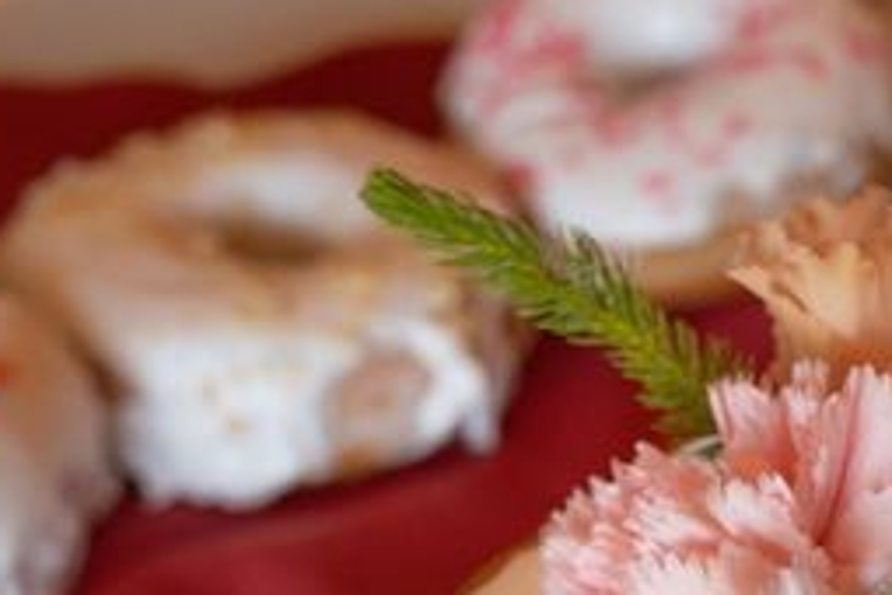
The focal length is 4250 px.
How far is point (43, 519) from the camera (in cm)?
67.0
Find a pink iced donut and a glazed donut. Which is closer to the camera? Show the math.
Pink iced donut: at (680, 78), depth ≈ 77.3 cm
Glazed donut: at (260, 302), depth ≈ 70.2 cm
Depths: 70.2 < 77.3
Closer to the camera: glazed donut
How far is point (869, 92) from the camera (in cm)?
74.9
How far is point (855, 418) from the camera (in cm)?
50.6
